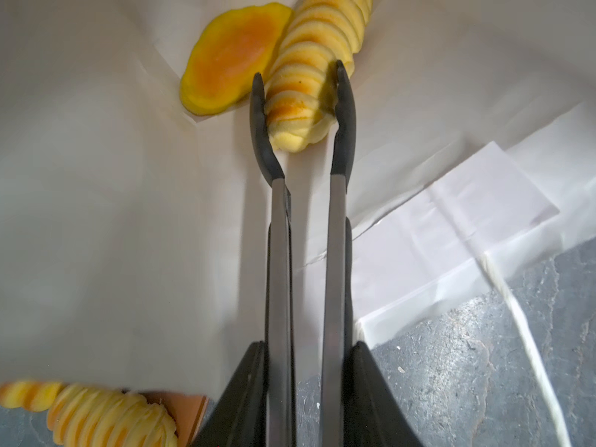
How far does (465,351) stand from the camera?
0.717 feet

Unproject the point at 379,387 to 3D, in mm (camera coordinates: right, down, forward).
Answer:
(23, 43, 70)

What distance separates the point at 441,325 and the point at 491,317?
4.1cm

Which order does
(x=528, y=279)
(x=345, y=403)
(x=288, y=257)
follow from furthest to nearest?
(x=528, y=279) > (x=288, y=257) > (x=345, y=403)

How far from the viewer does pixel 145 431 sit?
10.46 inches

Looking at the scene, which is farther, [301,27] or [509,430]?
[509,430]

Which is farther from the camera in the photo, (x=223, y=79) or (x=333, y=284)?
(x=223, y=79)

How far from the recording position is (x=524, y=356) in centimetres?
20.7

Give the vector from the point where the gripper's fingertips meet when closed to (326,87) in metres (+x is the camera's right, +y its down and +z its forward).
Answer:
(0.017, -0.137, 0.076)

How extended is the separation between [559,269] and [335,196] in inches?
8.62

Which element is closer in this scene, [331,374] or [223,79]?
[331,374]

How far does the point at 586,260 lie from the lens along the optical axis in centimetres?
19.4

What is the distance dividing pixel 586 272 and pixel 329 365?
250 millimetres

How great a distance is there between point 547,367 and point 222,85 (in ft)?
1.203

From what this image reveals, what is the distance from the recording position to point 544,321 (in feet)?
0.665

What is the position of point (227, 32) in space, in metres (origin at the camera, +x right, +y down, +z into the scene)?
(-0.065, -0.165, 0.229)

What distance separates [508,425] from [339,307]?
24.3 cm

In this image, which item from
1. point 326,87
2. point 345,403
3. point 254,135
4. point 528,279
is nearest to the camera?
point 345,403

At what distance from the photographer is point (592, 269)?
0.193 meters

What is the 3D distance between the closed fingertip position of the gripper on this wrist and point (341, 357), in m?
0.017

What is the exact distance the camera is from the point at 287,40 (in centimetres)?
18.9

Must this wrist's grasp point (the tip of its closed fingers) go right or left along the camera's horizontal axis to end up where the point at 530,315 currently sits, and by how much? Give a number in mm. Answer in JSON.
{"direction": "right", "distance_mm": 193}

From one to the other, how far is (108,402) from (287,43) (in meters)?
0.375

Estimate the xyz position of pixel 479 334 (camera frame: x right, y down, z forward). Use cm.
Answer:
(15.9, 9.1, 21.5)

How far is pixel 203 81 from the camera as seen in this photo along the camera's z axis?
0.794ft

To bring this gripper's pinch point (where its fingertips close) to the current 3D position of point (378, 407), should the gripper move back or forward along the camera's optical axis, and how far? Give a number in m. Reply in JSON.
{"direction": "back", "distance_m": 0.032}

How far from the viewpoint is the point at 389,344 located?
0.769ft
